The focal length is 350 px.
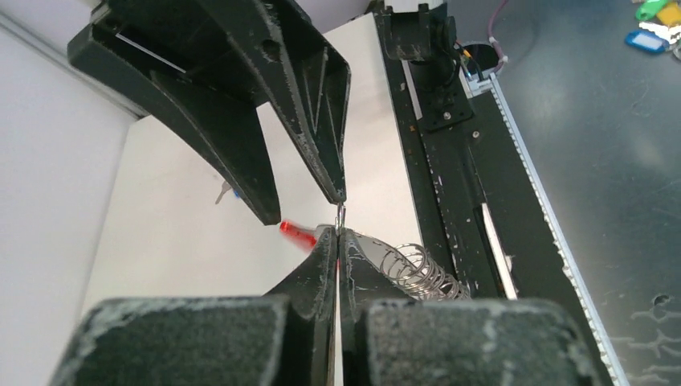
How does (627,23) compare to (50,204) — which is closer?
(627,23)

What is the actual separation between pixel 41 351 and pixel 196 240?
34.3 cm

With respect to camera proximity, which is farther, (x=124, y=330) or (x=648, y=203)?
(x=648, y=203)

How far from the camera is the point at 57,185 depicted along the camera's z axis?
727 millimetres

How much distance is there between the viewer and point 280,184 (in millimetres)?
617

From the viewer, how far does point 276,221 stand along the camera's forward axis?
7.69 inches

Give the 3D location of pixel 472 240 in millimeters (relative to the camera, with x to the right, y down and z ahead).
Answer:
(166, 58, 438)

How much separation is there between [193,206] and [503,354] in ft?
2.396

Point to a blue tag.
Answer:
(238, 194)

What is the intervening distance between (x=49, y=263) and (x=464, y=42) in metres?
0.883

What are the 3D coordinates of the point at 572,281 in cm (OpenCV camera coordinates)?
(25.3, 9.5, 37.6)

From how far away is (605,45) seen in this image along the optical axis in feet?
1.552

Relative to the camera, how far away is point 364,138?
58.5 centimetres

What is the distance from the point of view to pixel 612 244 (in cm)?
37.5

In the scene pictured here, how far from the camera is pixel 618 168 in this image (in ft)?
1.323

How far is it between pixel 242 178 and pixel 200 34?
0.231 ft

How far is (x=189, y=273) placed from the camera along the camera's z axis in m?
0.619

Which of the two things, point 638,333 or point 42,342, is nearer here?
point 638,333
